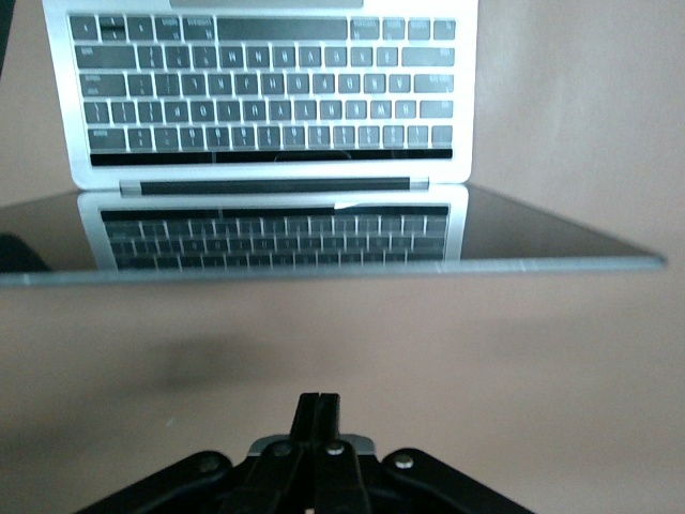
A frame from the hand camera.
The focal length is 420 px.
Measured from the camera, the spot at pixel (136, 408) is 0.353 metres away.
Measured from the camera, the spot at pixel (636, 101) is 0.330 metres away.
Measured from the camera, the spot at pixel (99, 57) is 0.289 metres away.
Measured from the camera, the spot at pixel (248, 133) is 0.307 metres away.
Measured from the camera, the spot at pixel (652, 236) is 0.355 metres away.
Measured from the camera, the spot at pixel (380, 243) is 0.213 metres away.
